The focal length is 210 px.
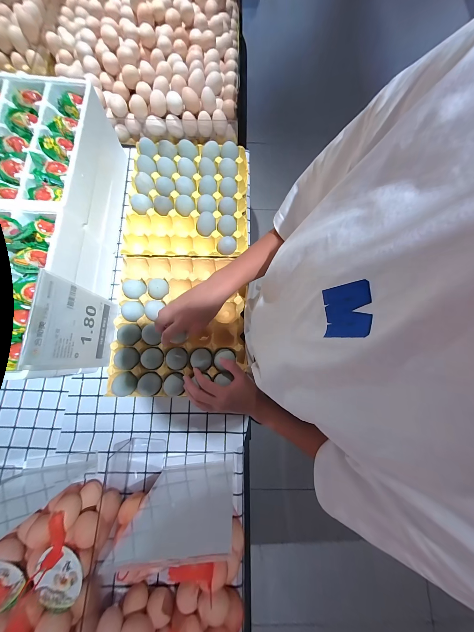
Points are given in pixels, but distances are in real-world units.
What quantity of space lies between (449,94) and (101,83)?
32.43 inches

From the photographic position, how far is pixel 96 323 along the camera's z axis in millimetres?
442

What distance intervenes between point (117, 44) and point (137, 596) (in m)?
1.278

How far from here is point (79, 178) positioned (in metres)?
0.420

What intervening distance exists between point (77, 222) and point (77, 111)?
0.807ft

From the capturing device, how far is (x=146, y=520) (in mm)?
469

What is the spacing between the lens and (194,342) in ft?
1.417

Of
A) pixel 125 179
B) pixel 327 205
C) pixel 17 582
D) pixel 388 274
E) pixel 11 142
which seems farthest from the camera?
pixel 125 179

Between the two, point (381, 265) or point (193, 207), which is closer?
point (381, 265)

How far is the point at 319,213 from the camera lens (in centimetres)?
23.9

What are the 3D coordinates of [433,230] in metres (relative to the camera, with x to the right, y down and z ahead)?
(0.134, -0.058, 0.144)

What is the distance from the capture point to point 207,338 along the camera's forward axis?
1.526ft

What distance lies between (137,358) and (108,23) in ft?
2.993

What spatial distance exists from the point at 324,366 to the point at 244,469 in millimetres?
372

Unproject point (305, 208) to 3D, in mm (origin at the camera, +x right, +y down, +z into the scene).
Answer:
(100, -159, 312)

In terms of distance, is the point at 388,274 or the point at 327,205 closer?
the point at 388,274

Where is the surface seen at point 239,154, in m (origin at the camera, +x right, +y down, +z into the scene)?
(0.006, -0.404, 0.530)

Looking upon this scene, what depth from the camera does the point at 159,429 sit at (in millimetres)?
472

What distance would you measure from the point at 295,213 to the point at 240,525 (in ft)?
1.906

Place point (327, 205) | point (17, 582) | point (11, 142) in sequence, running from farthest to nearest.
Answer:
point (11, 142)
point (17, 582)
point (327, 205)

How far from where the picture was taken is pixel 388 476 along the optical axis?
17.9cm

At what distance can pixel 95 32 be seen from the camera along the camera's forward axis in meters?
0.604

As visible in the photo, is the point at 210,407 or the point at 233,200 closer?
the point at 210,407
